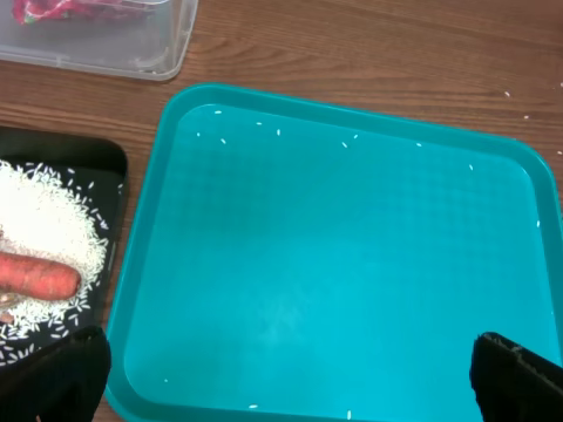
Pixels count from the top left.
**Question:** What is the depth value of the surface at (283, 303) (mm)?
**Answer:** roughly 326 mm

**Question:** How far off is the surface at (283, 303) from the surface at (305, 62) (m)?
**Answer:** roughly 0.265 m

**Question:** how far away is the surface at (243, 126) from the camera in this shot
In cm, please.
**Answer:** roughly 38.1 cm

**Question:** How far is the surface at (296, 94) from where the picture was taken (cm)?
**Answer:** roughly 40.8 cm

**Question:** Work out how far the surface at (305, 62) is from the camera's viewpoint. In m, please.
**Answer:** roughly 0.426 m

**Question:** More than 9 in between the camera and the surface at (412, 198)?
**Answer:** yes

